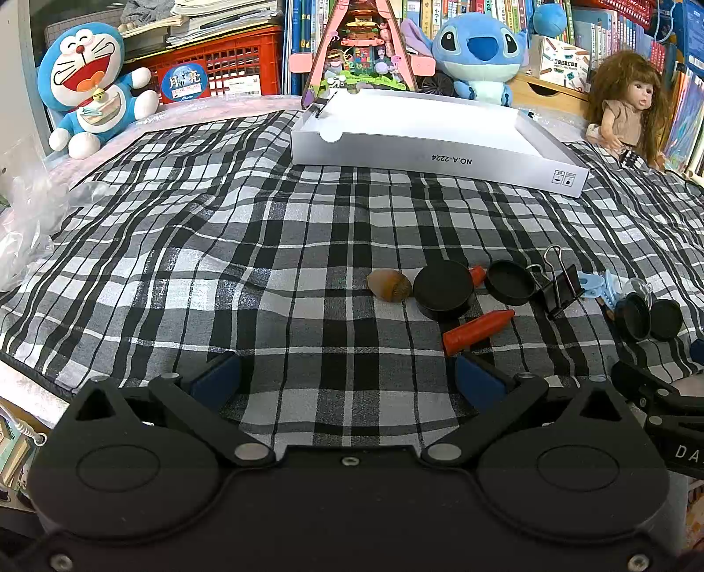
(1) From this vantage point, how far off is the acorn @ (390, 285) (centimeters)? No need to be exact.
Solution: 17
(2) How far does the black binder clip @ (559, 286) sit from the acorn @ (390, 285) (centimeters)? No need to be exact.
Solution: 11
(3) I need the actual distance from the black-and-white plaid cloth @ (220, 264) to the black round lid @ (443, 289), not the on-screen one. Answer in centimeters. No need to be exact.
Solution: 13
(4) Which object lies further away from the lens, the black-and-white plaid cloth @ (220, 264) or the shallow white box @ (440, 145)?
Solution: shallow white box
